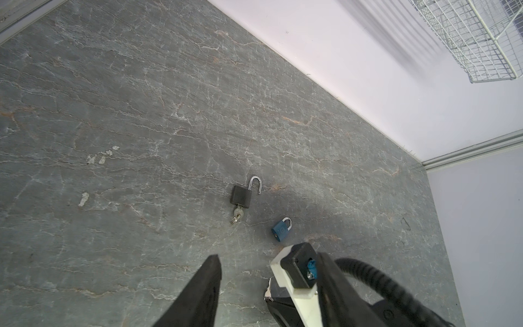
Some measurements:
**Should the jaws be shifted right to match up with the small blue padlock? (Y/N)**
Y

**how far ahead along the gripper direction is the small blue padlock
In millimeters, please. No need to be exact.**
175

